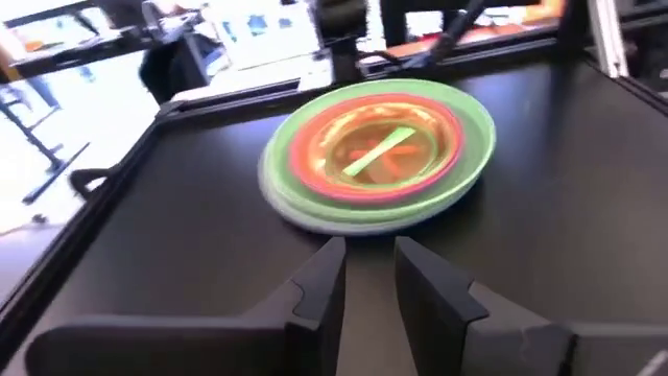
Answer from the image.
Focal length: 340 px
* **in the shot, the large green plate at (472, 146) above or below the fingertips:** above
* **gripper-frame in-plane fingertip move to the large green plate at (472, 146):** 13.5 centimeters right; 2.4 centimeters down
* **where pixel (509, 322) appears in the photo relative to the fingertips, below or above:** below
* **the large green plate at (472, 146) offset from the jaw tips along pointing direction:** 26.3 centimeters
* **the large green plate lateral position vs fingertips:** 13.5 centimeters right
